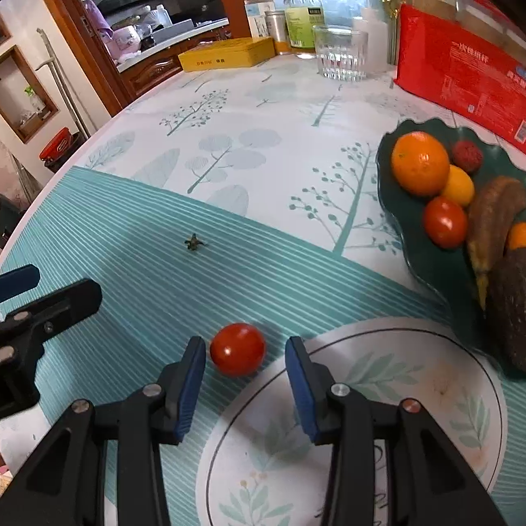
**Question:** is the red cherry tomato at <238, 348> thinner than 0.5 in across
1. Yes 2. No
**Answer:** 2. No

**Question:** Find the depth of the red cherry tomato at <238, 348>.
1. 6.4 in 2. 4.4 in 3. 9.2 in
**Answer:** 2. 4.4 in

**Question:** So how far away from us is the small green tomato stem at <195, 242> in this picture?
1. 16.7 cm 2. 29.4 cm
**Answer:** 1. 16.7 cm

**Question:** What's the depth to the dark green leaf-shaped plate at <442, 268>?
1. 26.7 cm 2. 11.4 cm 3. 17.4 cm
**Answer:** 2. 11.4 cm

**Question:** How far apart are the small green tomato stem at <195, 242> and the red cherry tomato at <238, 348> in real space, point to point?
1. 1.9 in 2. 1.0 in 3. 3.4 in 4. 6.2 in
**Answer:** 3. 3.4 in

